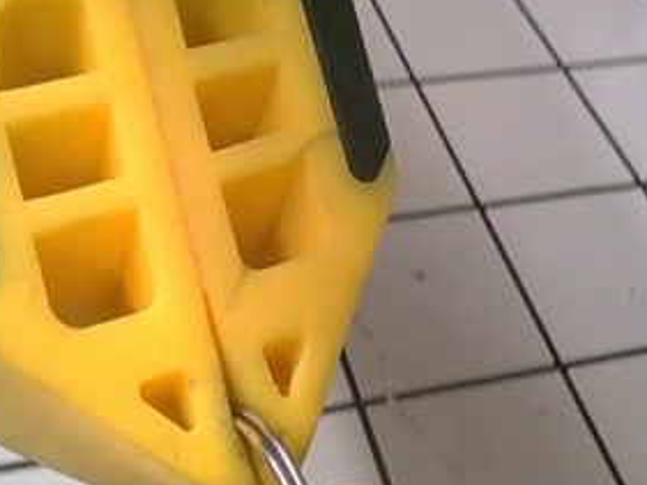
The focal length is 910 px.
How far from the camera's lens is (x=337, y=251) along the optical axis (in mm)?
96

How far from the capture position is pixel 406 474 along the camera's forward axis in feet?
1.276

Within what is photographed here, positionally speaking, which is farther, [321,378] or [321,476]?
[321,476]

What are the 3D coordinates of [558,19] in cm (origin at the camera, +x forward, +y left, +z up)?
(61.0, -15.6, 14.9)

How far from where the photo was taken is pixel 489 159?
516 millimetres

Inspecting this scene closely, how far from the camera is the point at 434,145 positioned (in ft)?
1.693

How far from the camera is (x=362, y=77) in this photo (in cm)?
10.0

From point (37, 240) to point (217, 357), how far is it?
21 millimetres

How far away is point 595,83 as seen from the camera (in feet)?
1.873

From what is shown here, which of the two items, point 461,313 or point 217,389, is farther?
point 461,313

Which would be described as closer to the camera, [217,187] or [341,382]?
[217,187]

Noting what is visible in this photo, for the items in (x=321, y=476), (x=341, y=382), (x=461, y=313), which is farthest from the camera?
(x=461, y=313)

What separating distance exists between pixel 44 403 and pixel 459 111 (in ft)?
1.551

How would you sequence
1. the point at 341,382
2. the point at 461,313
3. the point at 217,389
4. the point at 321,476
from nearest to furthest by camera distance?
the point at 217,389
the point at 321,476
the point at 341,382
the point at 461,313

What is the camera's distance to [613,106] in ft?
1.839

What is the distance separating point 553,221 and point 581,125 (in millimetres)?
85

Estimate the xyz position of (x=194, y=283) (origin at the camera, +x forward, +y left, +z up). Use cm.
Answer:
(8.9, 1.3, -0.4)

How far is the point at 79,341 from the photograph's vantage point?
0.084 meters

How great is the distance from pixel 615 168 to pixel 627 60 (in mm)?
104

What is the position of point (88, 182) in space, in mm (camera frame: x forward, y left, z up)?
(95, 25, 6)

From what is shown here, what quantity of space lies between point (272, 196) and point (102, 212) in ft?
0.066

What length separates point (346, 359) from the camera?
1.376 feet

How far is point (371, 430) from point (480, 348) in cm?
7.1
